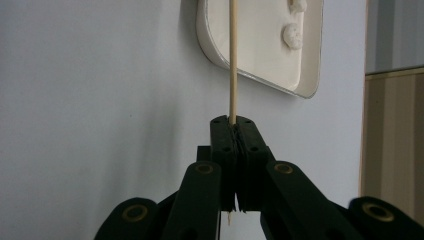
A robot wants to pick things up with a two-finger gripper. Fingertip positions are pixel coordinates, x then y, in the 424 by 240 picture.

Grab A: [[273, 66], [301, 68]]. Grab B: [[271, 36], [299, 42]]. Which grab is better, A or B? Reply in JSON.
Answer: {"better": "B", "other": "misses"}

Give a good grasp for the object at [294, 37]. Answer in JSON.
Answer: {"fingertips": [[284, 1], [293, 73]]}

